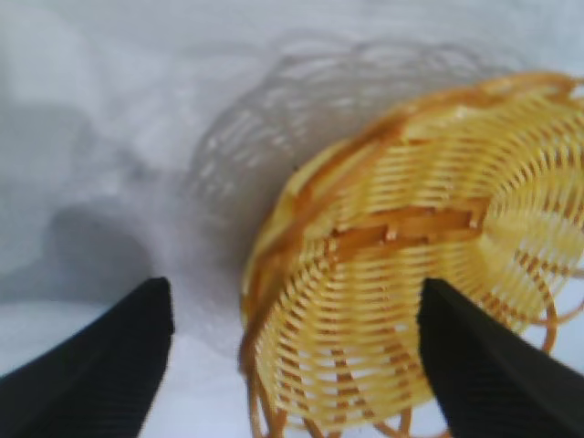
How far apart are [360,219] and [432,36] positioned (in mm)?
62

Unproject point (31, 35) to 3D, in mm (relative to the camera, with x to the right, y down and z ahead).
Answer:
(-57, -36, 101)

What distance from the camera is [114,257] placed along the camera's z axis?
12.8 cm

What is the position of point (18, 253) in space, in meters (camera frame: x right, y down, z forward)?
(-0.068, 0.011, 0.116)

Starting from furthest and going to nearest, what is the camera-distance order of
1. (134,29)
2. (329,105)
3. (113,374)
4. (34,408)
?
(329,105), (134,29), (113,374), (34,408)

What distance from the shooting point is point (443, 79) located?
160 mm

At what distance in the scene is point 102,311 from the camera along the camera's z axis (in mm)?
131

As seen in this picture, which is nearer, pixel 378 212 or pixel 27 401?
pixel 27 401

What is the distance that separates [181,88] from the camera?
0.399 feet

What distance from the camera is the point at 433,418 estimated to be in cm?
27.4

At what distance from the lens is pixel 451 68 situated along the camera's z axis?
0.160 meters

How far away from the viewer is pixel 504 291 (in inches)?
7.66

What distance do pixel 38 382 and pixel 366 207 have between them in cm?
9.9

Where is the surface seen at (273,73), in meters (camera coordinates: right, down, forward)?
(-0.007, -0.037, 0.132)

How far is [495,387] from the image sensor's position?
8.4 cm

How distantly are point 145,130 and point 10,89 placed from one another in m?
0.030

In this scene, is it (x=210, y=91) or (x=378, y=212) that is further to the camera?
(x=378, y=212)

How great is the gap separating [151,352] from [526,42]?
6.39 inches

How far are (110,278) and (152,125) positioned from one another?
0.143 ft

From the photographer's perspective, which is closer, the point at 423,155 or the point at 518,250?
the point at 423,155

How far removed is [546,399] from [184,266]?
101 millimetres

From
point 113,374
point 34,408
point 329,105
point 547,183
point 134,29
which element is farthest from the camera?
point 547,183

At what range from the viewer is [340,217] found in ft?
0.466
